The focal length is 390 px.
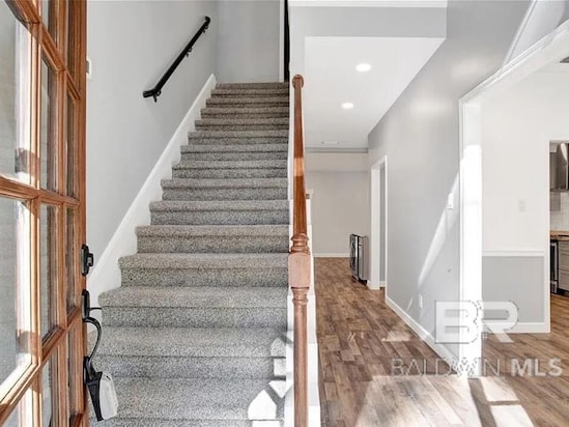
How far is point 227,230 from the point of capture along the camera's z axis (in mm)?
2629

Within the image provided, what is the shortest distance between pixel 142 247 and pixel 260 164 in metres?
1.18

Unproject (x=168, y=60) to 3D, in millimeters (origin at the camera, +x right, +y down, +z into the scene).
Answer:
(-981, -1294, 3340)

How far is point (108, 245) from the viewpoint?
229 cm

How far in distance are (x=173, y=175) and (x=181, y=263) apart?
1202 mm

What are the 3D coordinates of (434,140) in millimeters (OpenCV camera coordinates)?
(1358, -660, 3494)

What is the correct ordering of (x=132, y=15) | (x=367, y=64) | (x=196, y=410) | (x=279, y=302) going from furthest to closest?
1. (x=367, y=64)
2. (x=132, y=15)
3. (x=279, y=302)
4. (x=196, y=410)

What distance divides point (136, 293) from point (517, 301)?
3692 mm

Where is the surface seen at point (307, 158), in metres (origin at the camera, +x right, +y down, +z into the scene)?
(0.55, -1.34, 9.43)

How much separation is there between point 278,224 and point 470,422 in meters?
1.69

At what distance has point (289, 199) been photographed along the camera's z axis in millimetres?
2902

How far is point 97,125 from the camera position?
2121 millimetres

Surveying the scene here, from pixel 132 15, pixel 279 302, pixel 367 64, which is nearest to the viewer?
pixel 279 302

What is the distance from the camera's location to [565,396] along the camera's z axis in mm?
2510

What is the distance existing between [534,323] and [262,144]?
10.8 ft

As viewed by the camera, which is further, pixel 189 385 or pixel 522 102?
pixel 522 102

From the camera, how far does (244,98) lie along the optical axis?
4.53 metres

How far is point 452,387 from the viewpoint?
2671mm

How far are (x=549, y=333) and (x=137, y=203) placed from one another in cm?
408

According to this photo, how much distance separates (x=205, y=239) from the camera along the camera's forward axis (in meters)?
2.64

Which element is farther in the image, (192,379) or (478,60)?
(478,60)

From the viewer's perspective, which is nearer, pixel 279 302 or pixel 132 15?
pixel 279 302

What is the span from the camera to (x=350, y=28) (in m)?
3.18
